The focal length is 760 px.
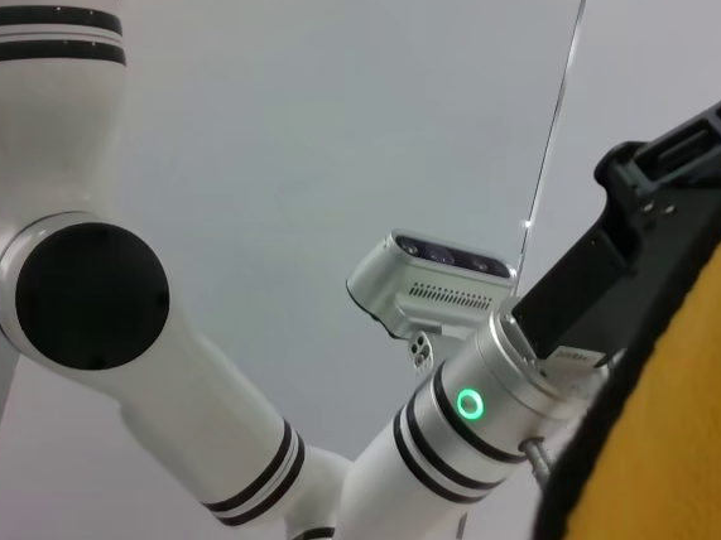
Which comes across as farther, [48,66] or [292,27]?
[292,27]

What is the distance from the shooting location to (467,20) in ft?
2.06

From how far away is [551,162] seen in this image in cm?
62.2

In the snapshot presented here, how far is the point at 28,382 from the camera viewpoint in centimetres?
61.4

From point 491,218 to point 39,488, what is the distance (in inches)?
16.49

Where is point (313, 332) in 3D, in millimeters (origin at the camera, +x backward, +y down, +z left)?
(-612, 50, 38)

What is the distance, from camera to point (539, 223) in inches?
24.35

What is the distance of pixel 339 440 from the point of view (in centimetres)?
60.8

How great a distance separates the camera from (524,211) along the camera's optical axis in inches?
24.37

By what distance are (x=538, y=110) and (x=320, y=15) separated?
0.20 m

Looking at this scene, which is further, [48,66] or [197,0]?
[197,0]

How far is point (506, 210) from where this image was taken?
0.62 meters

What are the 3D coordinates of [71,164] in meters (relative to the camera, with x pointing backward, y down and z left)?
(-0.328, -0.045, 0.123)

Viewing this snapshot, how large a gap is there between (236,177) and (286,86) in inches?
3.35

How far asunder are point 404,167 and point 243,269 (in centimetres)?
15.5

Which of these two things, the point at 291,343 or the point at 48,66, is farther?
the point at 291,343

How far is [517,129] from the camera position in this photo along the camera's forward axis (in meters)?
0.62
